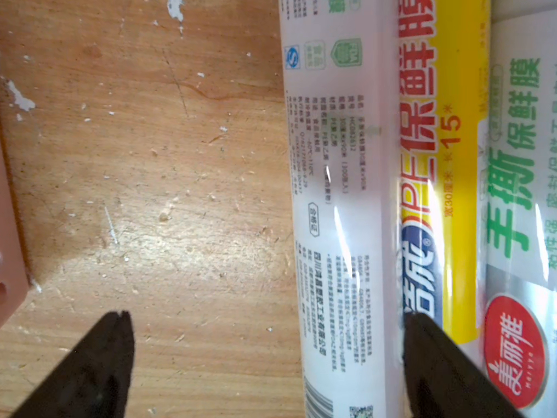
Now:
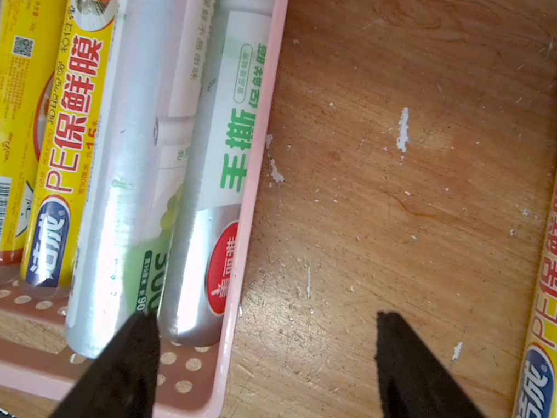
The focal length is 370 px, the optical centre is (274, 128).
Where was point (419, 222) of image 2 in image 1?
[226, 108]
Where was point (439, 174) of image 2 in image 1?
[234, 37]
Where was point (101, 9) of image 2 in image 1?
out of view
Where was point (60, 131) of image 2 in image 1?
out of view
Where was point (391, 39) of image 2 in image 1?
out of view
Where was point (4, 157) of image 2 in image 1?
out of view
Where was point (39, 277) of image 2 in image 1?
out of view
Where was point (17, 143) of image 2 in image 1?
out of view
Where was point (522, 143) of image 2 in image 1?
out of view
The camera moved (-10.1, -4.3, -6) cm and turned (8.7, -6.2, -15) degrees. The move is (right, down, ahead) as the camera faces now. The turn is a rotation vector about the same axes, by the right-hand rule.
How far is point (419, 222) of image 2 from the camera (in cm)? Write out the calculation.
Match in image 1: (226, 108)
Lens distortion: small, but non-square pixels can throw off triangulation
Depth by eye ≈ 24.6 cm
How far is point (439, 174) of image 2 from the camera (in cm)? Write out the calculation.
Match in image 1: (234, 37)
Lens distortion: small, but non-square pixels can throw off triangulation
Depth by eye ≈ 24.5 cm
